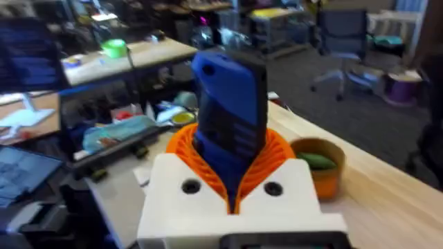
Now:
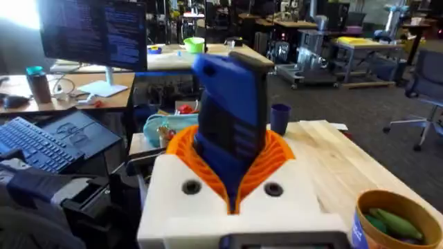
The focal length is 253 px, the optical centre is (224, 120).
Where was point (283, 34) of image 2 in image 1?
[202, 18]
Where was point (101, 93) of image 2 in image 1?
[25, 122]
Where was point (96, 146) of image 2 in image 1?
[38, 176]
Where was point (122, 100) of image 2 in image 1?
[52, 124]
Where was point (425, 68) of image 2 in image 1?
[328, 26]
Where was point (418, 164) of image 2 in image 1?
[341, 109]
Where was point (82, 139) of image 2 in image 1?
[20, 174]
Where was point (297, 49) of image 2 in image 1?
[219, 31]
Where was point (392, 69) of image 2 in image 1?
[305, 32]
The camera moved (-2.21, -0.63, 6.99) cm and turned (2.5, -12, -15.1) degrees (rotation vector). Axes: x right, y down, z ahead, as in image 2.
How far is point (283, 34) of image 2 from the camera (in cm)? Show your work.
Match in image 1: (202, 18)
Lens distortion: small
Without the rotation = (202, 18) rotated by (-2.5, 12, 15.1) degrees = (280, 34)
Disparity in x = 280 − 283 = -3 px, too small to triangulate
Depth ≈ 522.6 cm
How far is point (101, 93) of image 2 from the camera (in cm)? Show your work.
Match in image 1: (25, 122)
Lens distortion: small
Without the rotation = (25, 122) rotated by (-2.5, 12, 15.1) degrees = (103, 93)
Disparity in x = 103 − 101 = 2 px, too small to triangulate
Depth ≈ 147.6 cm
